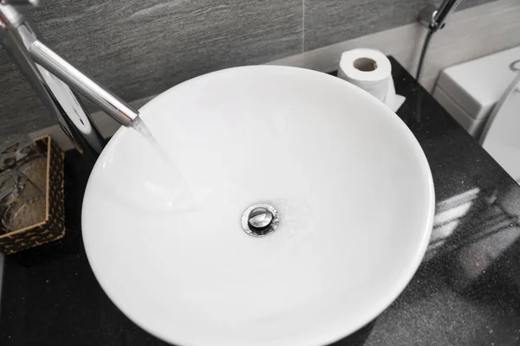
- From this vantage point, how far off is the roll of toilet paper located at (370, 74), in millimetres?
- Around 944 mm
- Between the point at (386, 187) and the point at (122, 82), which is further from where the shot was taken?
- The point at (122, 82)
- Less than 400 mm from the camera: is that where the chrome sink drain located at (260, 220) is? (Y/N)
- N
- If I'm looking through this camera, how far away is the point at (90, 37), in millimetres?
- Around 907 mm
